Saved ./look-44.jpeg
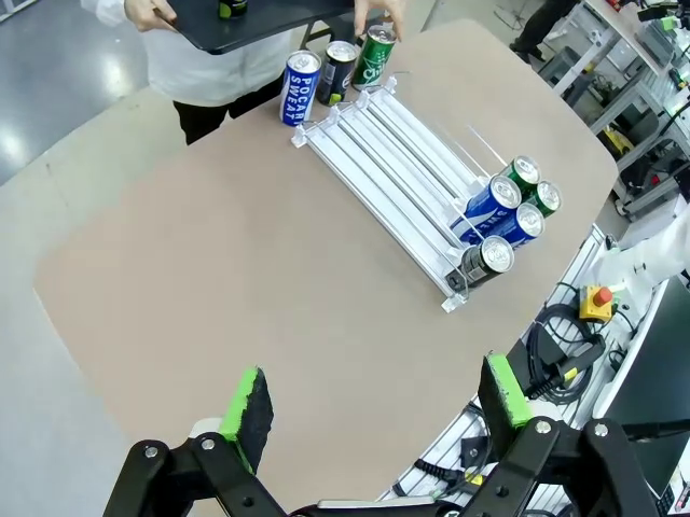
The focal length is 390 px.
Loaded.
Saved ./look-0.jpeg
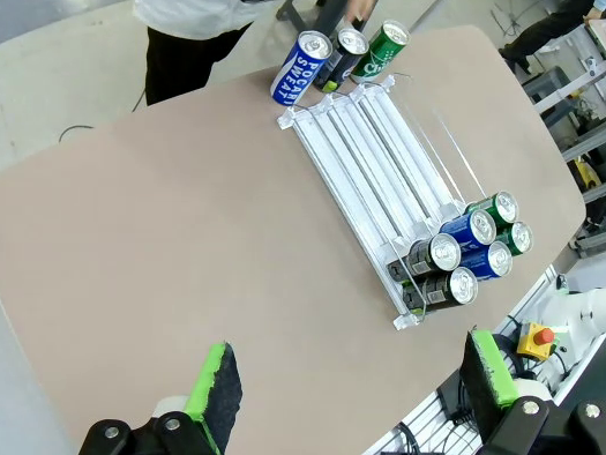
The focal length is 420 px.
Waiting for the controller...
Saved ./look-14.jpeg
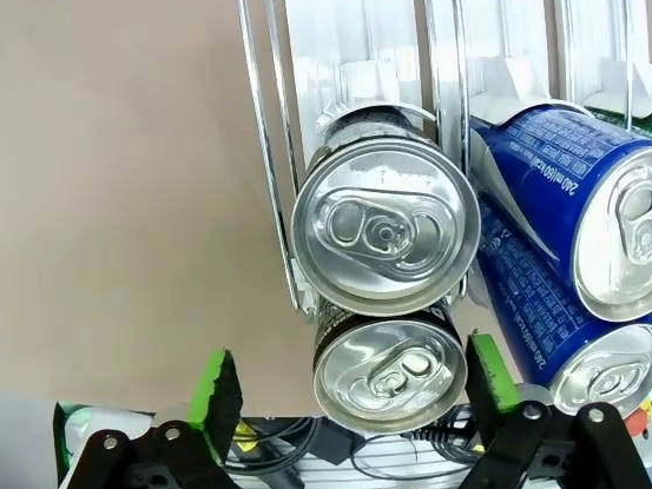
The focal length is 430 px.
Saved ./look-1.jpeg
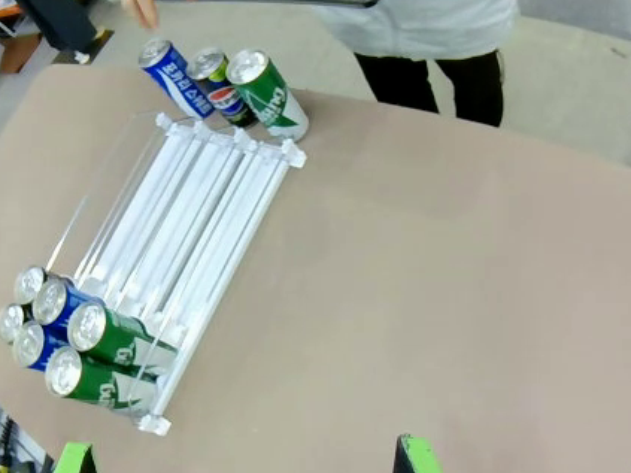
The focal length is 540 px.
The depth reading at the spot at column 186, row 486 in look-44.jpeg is 94 mm.
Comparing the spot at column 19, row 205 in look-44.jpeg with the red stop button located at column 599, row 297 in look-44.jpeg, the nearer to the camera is the red stop button located at column 599, row 297 in look-44.jpeg.
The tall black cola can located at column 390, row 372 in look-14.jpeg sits 136 mm from the camera.
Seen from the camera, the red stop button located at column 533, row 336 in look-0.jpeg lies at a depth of 842 mm.
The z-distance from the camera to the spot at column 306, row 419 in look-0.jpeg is 536 mm.
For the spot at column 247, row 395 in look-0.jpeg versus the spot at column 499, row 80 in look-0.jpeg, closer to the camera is the spot at column 247, row 395 in look-0.jpeg.
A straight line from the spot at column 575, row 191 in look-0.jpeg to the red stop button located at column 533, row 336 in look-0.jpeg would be 405 mm long.
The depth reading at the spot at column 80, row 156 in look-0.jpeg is 516 mm.
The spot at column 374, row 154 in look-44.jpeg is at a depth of 651 mm.
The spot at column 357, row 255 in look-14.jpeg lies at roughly 120 mm from the camera.
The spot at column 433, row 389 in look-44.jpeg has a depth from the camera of 550 mm.
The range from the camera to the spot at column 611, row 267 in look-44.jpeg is 827 mm.
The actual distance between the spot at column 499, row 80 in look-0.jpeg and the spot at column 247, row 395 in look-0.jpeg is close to 915 mm.
